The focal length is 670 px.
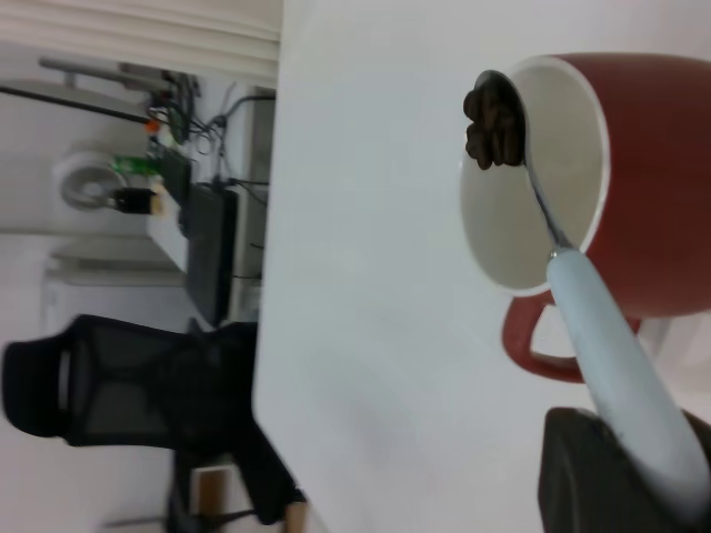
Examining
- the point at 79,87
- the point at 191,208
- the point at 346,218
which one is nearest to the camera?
the point at 346,218

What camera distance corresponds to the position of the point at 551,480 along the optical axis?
0.118 metres

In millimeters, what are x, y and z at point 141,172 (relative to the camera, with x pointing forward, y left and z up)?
(2191, 670, 324)

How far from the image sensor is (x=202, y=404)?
1.805m

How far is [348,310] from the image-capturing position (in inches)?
22.21

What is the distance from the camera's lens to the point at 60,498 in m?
2.766

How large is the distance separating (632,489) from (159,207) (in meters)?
2.078

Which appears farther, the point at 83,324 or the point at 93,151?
the point at 93,151

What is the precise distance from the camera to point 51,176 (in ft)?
8.484

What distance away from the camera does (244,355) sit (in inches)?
72.09

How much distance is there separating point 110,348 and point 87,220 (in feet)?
3.353

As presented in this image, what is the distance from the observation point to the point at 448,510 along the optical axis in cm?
41.9

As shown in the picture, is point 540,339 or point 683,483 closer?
point 683,483

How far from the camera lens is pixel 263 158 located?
46.43 inches

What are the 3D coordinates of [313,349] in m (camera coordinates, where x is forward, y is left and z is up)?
(0.636, 0.034, -0.072)

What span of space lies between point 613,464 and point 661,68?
0.501 ft

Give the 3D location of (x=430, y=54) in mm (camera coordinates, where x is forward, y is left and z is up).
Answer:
(450, -54, 145)

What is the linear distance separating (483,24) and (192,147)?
128.7 cm

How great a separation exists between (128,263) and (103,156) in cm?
50.0

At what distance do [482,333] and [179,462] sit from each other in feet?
5.603

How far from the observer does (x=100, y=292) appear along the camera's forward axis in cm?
264.8

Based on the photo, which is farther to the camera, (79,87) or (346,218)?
(79,87)

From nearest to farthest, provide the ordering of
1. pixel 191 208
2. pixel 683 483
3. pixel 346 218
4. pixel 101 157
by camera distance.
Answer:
pixel 683 483
pixel 346 218
pixel 191 208
pixel 101 157
